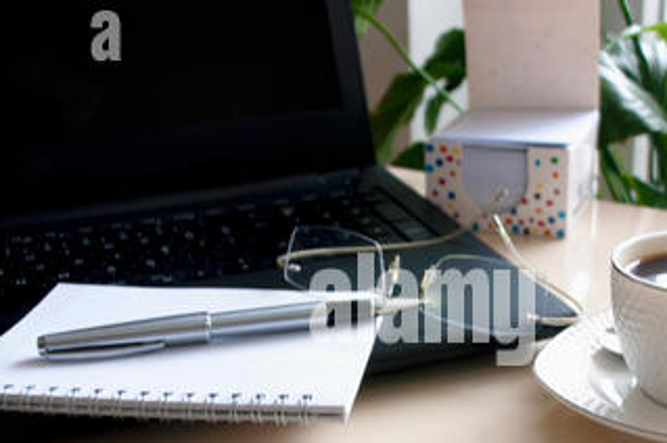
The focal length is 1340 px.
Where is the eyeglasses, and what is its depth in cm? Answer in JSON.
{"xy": [435, 285], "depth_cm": 62.7}
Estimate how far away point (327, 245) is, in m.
0.661
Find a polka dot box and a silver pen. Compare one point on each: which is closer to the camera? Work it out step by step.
Polka dot box: pixel (515, 168), depth ~ 72.7 cm
Silver pen: pixel (201, 329), depth ~ 56.0 cm
Depths: 56.0 < 72.7
Answer: silver pen
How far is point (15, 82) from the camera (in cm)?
69.4
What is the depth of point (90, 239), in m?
0.673
